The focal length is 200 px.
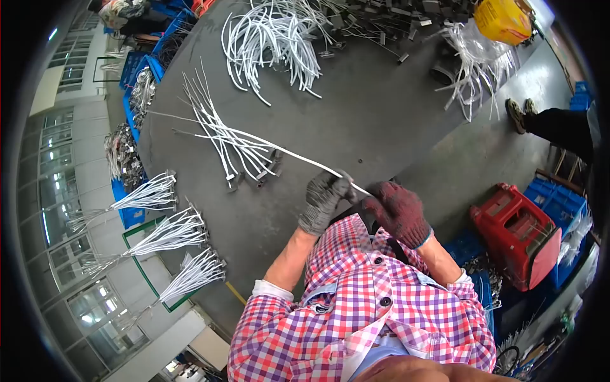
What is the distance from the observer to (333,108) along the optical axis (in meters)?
0.454

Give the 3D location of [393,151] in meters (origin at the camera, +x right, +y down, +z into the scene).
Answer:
(0.206, -0.091, 0.433)

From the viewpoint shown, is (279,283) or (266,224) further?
(266,224)

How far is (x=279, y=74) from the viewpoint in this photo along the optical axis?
0.469 m

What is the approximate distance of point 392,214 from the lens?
0.947 feet

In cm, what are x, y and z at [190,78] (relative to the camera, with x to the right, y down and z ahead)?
(-46.1, -43.4, 57.2)

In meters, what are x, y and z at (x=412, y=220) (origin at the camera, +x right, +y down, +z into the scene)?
(0.167, 0.050, 0.281)

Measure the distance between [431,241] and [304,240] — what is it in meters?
0.235

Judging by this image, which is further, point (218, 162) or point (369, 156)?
point (218, 162)

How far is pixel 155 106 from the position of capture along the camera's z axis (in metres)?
0.692

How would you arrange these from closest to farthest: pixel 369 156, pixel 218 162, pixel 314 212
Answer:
1. pixel 314 212
2. pixel 369 156
3. pixel 218 162

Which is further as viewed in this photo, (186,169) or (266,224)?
(186,169)

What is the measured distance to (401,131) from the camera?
41.5cm

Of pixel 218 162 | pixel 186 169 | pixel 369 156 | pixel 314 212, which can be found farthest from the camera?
pixel 186 169

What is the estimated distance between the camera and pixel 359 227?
1.501ft

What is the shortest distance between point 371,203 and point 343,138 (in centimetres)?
22.1

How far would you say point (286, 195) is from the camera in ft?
1.837

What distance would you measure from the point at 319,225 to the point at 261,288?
0.586 feet

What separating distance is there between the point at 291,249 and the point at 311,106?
0.347 meters

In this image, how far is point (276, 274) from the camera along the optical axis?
0.357m

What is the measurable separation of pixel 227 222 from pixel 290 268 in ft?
1.294

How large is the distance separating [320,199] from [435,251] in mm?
233

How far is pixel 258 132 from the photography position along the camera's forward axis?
1.780ft
